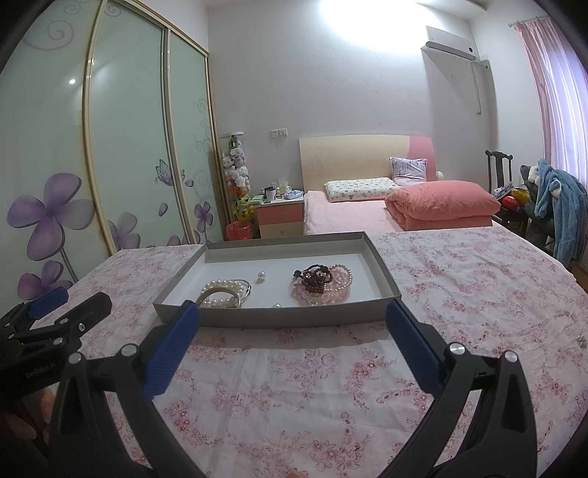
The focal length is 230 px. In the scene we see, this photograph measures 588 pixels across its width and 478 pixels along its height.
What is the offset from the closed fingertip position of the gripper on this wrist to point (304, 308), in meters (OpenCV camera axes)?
(0.012, 0.039, 0.111)

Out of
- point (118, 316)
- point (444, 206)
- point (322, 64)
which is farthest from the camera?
point (322, 64)

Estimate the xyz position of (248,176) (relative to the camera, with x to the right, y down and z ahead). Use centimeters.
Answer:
(-47.0, -68.0, 232.4)

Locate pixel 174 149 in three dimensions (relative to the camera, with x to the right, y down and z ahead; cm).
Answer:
(-87.2, -66.5, 140.3)

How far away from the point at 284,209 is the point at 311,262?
1.71 m

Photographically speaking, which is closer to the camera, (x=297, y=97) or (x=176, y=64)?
(x=176, y=64)

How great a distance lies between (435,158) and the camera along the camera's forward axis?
6.819 ft

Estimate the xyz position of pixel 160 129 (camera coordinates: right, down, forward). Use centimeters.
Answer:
(-94.1, -78.5, 126.8)

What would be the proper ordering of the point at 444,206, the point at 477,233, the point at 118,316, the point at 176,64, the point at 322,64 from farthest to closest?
the point at 322,64 > the point at 176,64 > the point at 444,206 > the point at 477,233 > the point at 118,316

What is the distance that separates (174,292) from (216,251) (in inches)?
5.69

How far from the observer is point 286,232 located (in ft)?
7.09

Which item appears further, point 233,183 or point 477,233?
point 233,183

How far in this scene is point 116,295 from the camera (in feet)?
1.12

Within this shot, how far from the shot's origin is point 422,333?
0.07 metres

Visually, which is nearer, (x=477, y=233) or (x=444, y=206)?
(x=477, y=233)

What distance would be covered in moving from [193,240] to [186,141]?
2.737ft

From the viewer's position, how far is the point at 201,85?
5.808ft

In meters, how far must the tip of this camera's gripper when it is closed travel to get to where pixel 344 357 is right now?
0.12

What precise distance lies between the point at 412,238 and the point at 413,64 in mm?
2574

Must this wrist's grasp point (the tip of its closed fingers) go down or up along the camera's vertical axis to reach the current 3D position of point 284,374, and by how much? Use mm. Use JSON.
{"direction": "down", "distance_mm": 96}

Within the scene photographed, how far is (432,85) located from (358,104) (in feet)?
3.34

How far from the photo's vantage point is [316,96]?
196.5 cm

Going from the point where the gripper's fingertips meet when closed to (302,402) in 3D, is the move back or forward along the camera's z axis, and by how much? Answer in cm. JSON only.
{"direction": "forward", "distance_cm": 3.4}

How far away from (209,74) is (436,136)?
2.63 metres

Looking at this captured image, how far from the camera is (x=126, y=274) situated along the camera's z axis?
42.2 centimetres

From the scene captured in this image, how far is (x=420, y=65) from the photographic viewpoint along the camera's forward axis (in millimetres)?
1670

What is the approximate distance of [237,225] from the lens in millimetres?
2213
